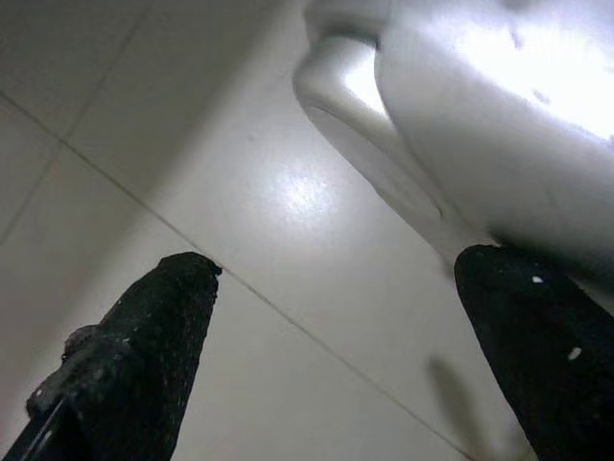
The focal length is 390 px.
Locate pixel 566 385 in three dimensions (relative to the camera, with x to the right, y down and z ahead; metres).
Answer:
(0.041, 0.025, 0.061)

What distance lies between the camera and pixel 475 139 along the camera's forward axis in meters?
0.073

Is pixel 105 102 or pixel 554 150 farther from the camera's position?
pixel 105 102

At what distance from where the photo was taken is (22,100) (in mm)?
508

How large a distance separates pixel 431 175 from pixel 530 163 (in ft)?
0.083

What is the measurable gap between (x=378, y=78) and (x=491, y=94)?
2.6 centimetres

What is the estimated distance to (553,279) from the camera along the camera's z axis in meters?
0.072

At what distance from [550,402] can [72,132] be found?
0.557 m

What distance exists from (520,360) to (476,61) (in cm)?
5.6

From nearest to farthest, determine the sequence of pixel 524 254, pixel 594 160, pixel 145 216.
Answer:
pixel 594 160
pixel 524 254
pixel 145 216

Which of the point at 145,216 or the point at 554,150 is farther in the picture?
the point at 145,216

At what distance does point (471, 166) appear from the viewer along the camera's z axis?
0.254 ft

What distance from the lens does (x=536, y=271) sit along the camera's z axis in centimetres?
7.4

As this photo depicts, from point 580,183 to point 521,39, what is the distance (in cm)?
2.7

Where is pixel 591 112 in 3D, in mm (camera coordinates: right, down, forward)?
(44, -18, 61)

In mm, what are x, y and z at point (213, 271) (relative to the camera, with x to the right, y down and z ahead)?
(-25, 11, 99)

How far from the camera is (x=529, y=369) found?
70mm

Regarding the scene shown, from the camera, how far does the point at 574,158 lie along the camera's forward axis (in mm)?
63

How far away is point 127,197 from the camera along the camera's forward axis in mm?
449

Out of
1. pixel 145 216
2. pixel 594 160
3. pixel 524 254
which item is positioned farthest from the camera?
pixel 145 216

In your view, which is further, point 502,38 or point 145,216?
point 145,216

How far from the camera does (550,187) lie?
0.222ft
